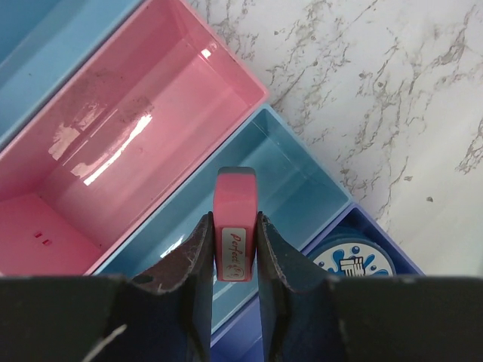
> Next: overall length of the pink eraser at (x=235, y=207). Use cm. Tell me briefly.
I'd put the pink eraser at (x=235, y=207) at 5.2 centimetres.
> I'd like to know the width of the pink eraser at (x=235, y=207). Use cm. Tell me briefly.
1.8 centimetres wide.
> If I drew a straight line from the pink eraser at (x=235, y=207) to the blue bin at (x=49, y=37), how long would it be, in cm? Tell me briefly.
Close to 18.4 centimetres.
